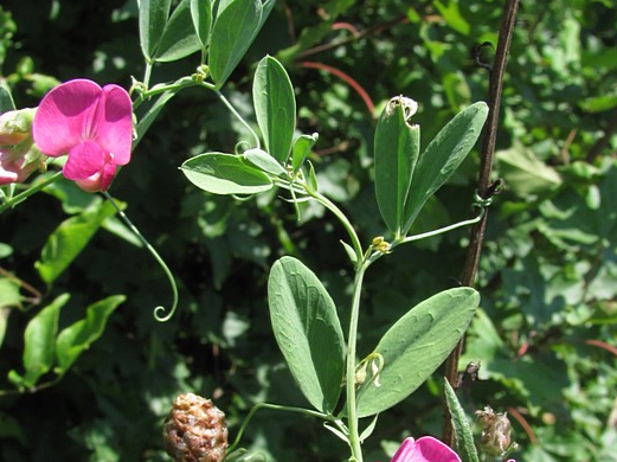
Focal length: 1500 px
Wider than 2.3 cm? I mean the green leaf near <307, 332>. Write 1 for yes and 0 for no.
0
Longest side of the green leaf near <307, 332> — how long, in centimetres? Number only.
3.1
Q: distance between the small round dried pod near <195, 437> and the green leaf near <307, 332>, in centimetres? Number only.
2.9
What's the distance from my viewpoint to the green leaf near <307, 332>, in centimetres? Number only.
28.5
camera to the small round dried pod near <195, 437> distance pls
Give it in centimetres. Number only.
28.2
